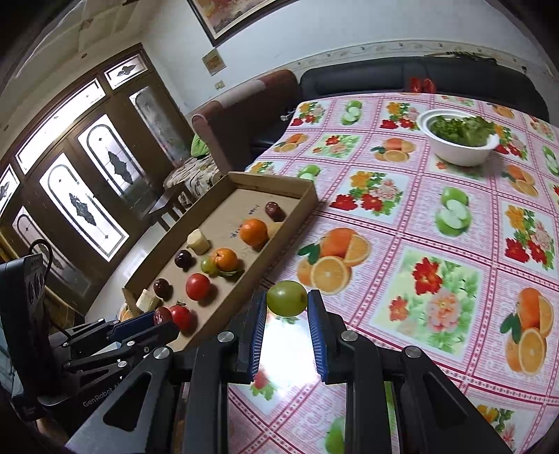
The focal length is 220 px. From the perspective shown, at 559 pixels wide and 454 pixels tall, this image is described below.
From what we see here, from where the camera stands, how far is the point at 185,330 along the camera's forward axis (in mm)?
236

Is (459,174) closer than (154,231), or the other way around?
(459,174)

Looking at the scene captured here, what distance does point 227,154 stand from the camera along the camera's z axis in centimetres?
131.9

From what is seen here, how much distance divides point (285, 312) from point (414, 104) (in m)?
0.496

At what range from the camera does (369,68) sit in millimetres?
1006

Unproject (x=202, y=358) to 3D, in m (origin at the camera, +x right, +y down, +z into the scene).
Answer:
(-0.029, 0.042, 0.064)

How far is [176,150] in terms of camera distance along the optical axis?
9.250 feet

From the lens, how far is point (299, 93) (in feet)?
4.666

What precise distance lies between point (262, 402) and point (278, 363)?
4.4 centimetres

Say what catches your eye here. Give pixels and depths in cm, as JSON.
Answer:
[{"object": "green grape", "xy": [287, 299], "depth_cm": 12.0}, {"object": "tray", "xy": [307, 196], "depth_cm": 28.2}]

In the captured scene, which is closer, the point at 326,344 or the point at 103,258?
the point at 326,344

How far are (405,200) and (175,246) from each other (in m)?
0.380

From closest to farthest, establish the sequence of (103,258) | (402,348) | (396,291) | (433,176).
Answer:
1. (402,348)
2. (396,291)
3. (433,176)
4. (103,258)

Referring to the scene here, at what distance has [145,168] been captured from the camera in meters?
2.498

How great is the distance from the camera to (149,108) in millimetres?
2240

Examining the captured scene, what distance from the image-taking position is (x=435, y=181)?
24.4cm

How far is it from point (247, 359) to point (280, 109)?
5.865 ft

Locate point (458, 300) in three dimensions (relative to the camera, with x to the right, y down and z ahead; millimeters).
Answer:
(163, 56, 147)
